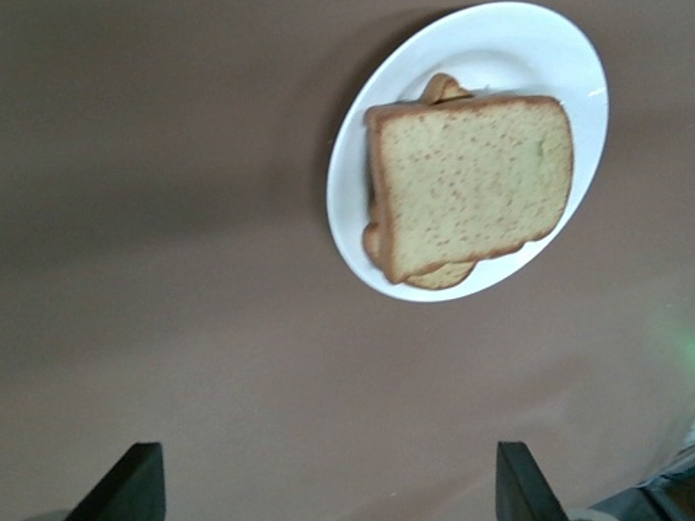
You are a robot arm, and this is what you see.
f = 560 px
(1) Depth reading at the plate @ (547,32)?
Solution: around 0.352 m
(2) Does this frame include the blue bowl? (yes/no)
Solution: no
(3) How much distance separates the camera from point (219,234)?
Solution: around 0.374 m
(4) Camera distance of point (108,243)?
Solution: around 0.348 m
